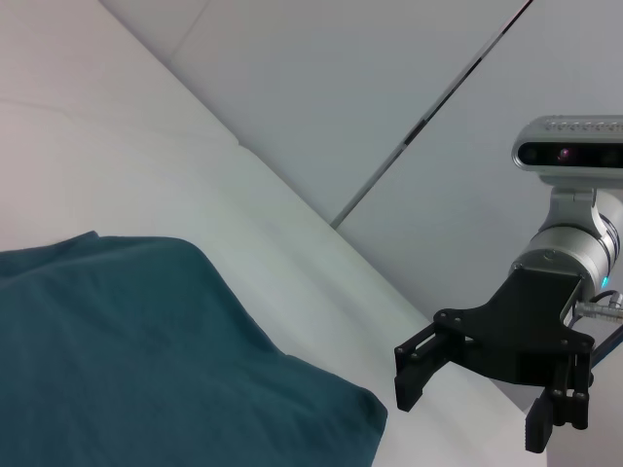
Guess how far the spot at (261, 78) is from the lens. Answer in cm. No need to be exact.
89 cm
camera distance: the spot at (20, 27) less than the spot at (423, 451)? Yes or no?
no
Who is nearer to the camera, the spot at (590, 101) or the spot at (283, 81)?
the spot at (590, 101)
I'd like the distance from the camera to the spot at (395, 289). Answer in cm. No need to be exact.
84 cm
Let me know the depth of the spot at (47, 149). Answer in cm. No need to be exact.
48 cm
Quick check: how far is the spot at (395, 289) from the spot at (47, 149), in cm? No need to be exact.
52 cm
